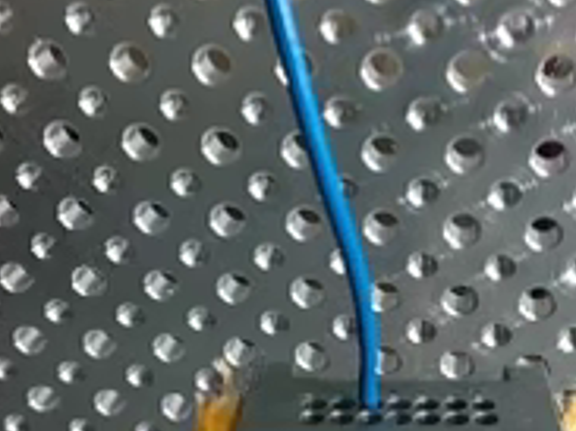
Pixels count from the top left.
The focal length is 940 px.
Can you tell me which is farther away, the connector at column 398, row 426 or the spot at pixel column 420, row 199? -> spot at pixel column 420, row 199
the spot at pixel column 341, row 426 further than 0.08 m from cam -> Yes
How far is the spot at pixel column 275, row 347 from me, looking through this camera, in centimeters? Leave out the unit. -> 26
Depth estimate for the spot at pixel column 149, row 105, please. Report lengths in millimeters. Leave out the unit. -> 239
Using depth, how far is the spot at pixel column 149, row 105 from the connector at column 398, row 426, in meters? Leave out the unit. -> 0.14
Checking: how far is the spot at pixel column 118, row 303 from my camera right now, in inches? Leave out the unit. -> 10
